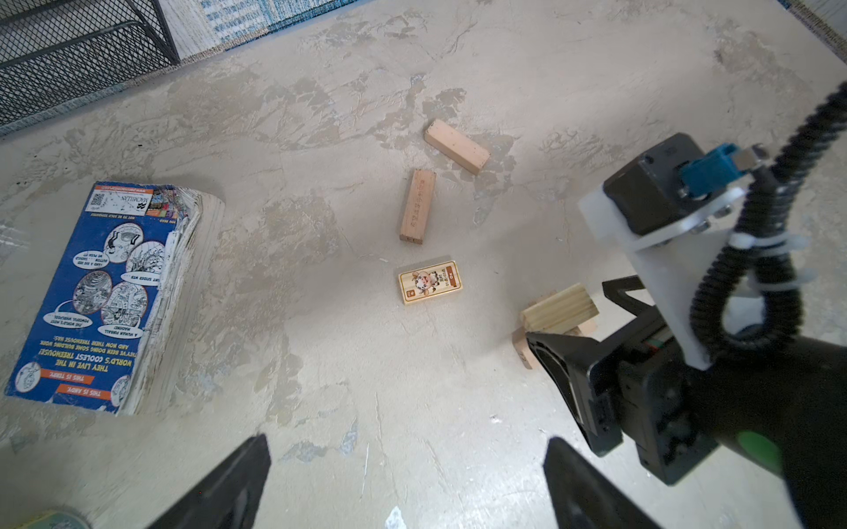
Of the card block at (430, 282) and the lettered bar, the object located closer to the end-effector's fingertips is the card block.
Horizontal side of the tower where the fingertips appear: left
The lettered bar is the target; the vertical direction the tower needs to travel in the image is up.
